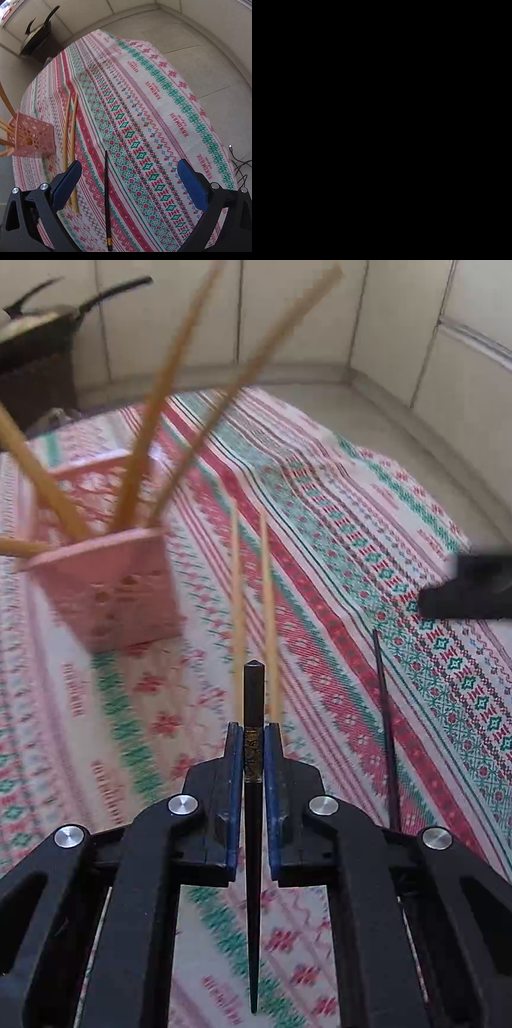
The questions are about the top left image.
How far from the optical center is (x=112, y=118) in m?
0.195

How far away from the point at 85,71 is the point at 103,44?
0.097 meters

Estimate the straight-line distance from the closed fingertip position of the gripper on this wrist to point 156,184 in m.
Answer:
0.057

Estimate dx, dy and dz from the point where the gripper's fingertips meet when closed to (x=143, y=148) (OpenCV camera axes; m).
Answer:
(0.019, -0.007, 0.037)

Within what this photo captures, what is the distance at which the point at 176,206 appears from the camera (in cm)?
12.7

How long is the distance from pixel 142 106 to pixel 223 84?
18.80 inches

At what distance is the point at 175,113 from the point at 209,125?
0.055m

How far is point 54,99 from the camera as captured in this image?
26.0cm

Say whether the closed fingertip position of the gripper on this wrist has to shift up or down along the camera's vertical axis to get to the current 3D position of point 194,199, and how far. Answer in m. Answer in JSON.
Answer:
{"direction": "down", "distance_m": 0.017}

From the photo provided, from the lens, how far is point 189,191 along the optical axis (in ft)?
0.253

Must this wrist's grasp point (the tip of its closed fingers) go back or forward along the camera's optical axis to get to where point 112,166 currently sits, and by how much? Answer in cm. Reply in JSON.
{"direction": "forward", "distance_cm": 4.5}

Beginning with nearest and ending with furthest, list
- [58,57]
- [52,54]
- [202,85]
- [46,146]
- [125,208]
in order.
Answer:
[125,208]
[46,146]
[58,57]
[202,85]
[52,54]

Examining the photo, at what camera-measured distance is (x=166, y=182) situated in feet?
0.467

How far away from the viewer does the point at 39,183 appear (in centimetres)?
21.8

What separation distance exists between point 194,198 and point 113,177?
0.124 metres

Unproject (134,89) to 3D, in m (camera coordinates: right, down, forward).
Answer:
(0.015, -0.063, 0.196)

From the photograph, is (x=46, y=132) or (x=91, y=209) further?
(x=46, y=132)

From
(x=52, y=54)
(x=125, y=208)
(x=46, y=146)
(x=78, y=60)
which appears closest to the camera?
(x=125, y=208)

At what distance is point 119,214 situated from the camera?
0.486ft

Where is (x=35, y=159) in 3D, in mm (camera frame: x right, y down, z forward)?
(-241, 86, 242)

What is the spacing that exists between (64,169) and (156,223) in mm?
185

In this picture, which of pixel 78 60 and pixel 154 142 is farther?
pixel 78 60

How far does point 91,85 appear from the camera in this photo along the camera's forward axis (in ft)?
0.766

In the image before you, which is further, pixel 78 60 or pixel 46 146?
pixel 78 60

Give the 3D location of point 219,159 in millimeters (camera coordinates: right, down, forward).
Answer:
(129, 46, 124)

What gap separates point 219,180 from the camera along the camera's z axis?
4.52 inches

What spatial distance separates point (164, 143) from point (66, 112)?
19.9cm
